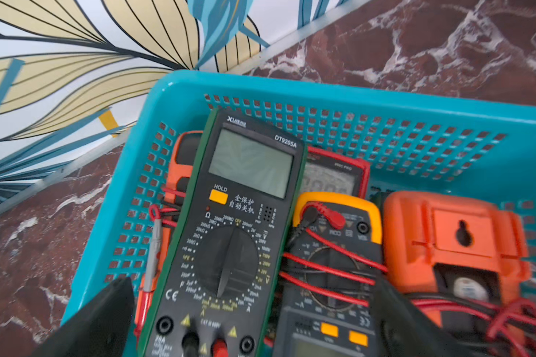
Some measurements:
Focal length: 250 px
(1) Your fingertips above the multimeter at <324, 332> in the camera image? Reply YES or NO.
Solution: YES
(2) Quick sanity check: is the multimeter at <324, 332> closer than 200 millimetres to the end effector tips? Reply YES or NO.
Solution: YES
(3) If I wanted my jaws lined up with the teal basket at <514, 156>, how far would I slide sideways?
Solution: 20.8 centimetres right
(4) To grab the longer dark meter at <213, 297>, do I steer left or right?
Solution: Left
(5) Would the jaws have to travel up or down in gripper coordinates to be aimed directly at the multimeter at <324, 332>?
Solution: Down
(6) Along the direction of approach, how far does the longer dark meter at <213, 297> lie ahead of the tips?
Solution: 4.3 centimetres
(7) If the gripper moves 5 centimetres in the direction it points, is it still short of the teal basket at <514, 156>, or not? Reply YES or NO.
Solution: YES
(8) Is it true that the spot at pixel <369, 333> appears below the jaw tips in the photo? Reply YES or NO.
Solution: YES
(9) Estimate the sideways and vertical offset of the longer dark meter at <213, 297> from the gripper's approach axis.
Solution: 2.3 centimetres left, 6.7 centimetres down
